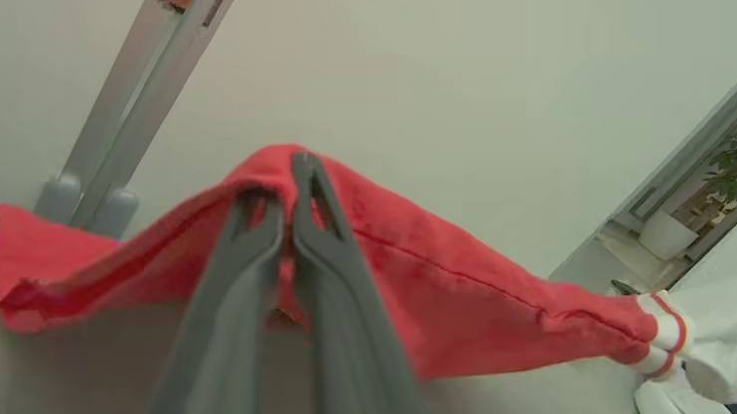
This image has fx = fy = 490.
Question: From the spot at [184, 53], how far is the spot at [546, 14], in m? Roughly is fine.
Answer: Roughly 0.49 m

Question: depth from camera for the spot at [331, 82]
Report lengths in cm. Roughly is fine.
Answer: Roughly 59 cm

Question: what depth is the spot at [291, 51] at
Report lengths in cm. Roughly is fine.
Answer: Roughly 54 cm

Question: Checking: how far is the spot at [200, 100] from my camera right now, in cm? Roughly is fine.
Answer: Roughly 52 cm

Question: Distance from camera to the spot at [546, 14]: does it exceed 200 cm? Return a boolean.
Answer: False

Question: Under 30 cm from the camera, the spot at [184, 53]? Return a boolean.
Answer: False

